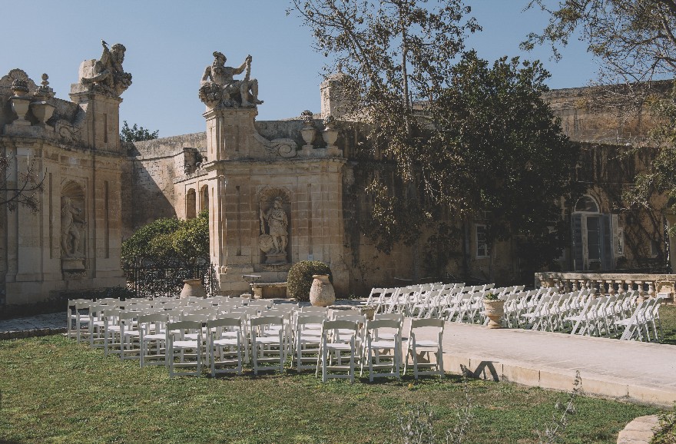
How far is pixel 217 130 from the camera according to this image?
778 inches

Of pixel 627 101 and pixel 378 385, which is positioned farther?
pixel 627 101

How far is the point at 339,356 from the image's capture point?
8617mm

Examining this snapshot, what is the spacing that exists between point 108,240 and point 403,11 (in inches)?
404

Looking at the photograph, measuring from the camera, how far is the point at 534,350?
9.23 metres

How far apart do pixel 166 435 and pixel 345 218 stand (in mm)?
14773

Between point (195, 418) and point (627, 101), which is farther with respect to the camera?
point (627, 101)

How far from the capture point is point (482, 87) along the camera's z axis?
68.0 feet

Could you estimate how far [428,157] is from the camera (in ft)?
64.7

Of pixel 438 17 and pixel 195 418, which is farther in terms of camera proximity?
pixel 438 17

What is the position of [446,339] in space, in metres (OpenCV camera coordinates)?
(1.64, 1.76, 10.62)

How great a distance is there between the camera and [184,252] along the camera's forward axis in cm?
2447

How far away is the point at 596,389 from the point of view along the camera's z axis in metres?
6.91

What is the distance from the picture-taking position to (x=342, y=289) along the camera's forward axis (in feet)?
65.0

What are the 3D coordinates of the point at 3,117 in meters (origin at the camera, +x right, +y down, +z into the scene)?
(-7.92, -2.48, 16.69)

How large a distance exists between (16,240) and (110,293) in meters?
2.67

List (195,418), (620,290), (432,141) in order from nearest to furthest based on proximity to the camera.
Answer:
(195,418) → (620,290) → (432,141)

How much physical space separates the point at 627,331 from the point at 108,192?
1389 cm

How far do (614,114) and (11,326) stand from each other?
25.9 meters

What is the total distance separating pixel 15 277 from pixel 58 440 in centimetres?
1169

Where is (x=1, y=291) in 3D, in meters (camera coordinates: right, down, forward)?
(-7.68, 1.59, 16.12)

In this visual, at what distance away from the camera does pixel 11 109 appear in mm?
16875

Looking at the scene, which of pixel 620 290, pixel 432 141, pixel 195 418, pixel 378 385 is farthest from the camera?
pixel 432 141
